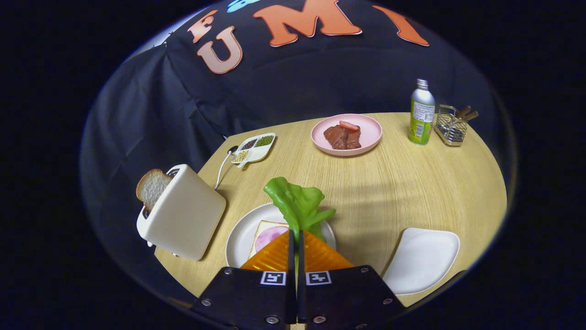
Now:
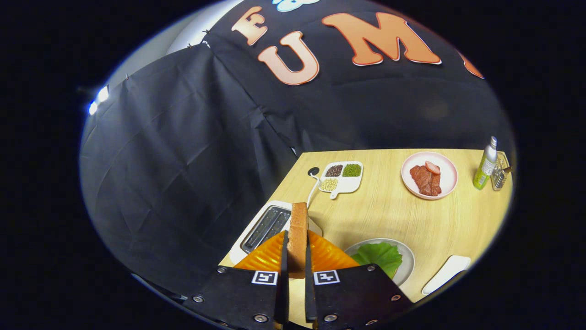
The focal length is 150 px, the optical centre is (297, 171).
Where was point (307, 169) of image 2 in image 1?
[228, 148]
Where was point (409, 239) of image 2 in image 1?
[324, 200]
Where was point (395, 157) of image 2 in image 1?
[311, 125]
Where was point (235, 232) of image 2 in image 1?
hidden
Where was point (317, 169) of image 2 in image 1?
[236, 147]
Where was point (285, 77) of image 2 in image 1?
[215, 67]
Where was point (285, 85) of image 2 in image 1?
[215, 75]
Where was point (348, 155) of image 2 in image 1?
[266, 130]
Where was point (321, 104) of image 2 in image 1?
[244, 87]
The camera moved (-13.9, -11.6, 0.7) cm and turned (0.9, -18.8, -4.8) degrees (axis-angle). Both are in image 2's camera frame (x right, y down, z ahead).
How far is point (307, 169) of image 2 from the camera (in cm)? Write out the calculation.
Match in image 1: (228, 148)
Lens distortion: too large to triangulate
Estimated depth ≈ 72.5 cm
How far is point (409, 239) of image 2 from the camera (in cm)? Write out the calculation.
Match in image 1: (324, 200)
Lens distortion: too large to triangulate
Estimated depth ≈ 25.9 cm
